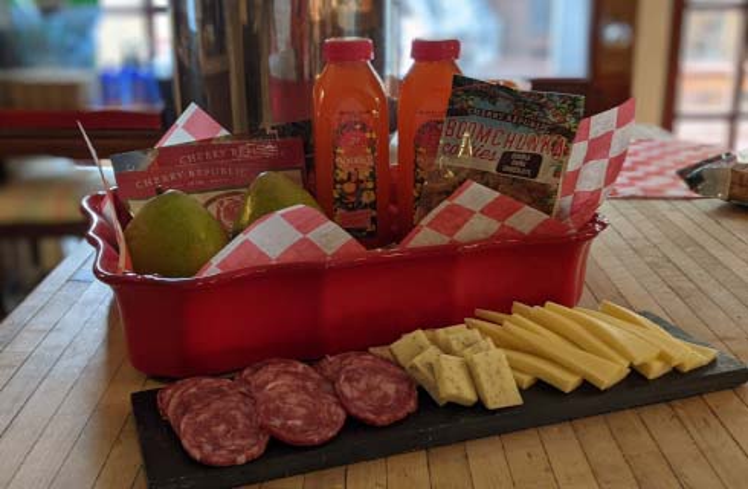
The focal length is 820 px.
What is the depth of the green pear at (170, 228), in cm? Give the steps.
Opposite edges: (135, 272), (204, 206)
Real size ≈ 8.6 cm
Size in pixels = √((204 − 135)² + (272 − 206)²) = 95 px
Distance = focal length × real size / size in pixels = 820 × 8.6 / 95 = 74.2 cm
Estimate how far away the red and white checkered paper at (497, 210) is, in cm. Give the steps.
Opposite edges: (399, 245), (634, 119)
Real size ≈ 25.8 cm
Size in pixels = √((634 − 399)² + (245 − 119)²) = 267 px
Distance = focal length × real size / size in pixels = 820 × 25.8 / 267 = 79.2 cm
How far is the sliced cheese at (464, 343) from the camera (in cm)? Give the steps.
Opposite edges: (443, 347), (482, 338)
Real size ≈ 3.4 cm
Size in pixels = √((482 − 443)² + (347 − 338)²) = 40 px
Distance = focal length × real size / size in pixels = 820 × 3.4 / 40 = 69.7 cm
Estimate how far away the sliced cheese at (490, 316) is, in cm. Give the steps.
Opposite edges: (474, 312), (508, 319)
Real size ≈ 3.3 cm
Size in pixels = √((508 − 474)² + (319 − 312)²) = 35 px
Distance = focal length × real size / size in pixels = 820 × 3.3 / 35 = 77.3 cm
